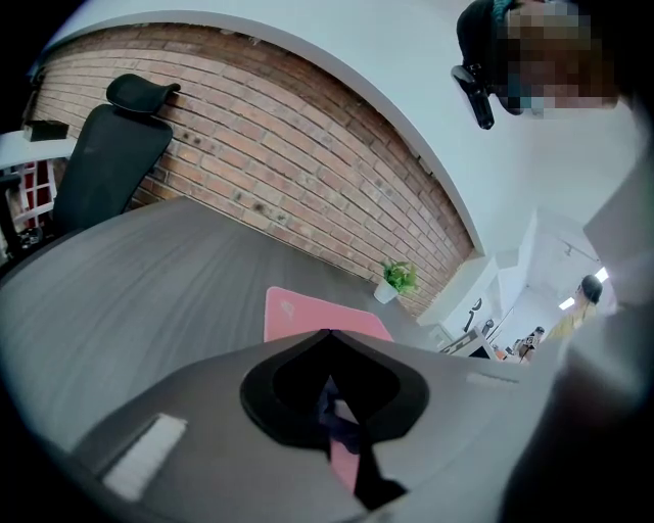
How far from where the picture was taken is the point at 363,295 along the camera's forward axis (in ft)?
2.097

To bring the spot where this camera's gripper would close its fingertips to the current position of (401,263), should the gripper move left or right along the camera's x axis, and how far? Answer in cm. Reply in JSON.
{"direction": "right", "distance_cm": 31.7}

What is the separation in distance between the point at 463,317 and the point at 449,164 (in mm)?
1404

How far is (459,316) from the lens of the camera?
1108 mm

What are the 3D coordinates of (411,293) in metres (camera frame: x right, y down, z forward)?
(0.614, 0.272, 1.048)

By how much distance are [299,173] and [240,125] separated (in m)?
0.291

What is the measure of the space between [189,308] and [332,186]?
600 millimetres

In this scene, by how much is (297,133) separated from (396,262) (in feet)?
2.665

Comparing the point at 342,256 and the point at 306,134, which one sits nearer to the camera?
the point at 306,134

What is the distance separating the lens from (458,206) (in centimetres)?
71.1

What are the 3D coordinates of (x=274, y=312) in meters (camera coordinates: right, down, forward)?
(-0.109, 0.111, 0.291)

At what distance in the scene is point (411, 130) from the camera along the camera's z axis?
44.8 cm

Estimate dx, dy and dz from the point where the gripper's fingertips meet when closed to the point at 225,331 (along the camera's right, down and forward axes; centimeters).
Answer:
(-16.6, 6.0, 8.6)

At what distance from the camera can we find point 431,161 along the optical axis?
1.801 feet

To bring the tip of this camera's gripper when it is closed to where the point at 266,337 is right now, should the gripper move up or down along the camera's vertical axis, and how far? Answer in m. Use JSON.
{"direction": "down", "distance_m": 0.082}

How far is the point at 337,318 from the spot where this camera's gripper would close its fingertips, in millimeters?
307

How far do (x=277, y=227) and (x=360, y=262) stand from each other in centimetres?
44.5

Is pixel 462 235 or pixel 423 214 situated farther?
pixel 462 235

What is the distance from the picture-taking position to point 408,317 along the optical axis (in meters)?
0.716

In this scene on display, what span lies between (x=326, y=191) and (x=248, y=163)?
31.8 cm

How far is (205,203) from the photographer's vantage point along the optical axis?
0.490m

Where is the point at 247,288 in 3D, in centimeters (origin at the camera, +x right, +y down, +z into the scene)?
(-17.2, 6.7, 30.3)

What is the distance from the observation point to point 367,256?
0.794 meters

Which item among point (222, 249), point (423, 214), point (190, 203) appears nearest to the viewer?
point (222, 249)

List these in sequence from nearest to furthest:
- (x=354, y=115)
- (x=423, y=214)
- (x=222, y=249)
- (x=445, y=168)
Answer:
(x=222, y=249), (x=354, y=115), (x=445, y=168), (x=423, y=214)

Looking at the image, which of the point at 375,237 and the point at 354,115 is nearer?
the point at 354,115

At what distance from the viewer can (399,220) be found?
0.744m
